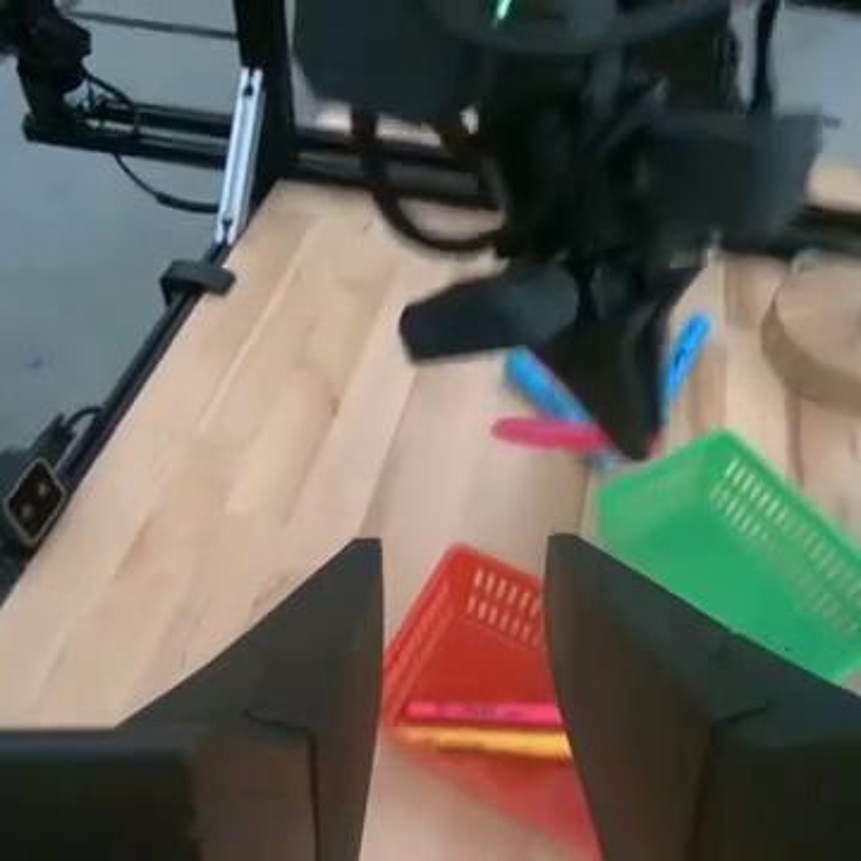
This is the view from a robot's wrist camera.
If I slice the image with a vertical cut through the gripper, which piece, right or left, would contain the yellow marker located at column 515, row 742? Format: JSON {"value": "right"}
Pushing the green basket located at column 713, row 524 rightward: does that bring it nearer the image centre? Format: JSON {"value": "no"}
